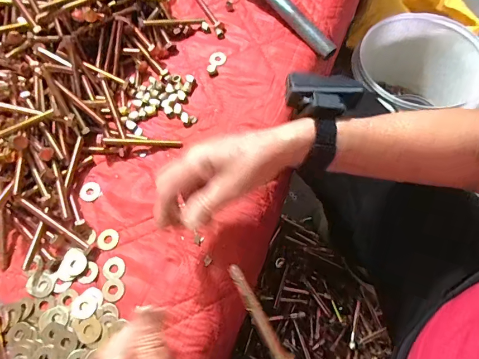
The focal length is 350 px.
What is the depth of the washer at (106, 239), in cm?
40.7
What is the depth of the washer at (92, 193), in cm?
43.5
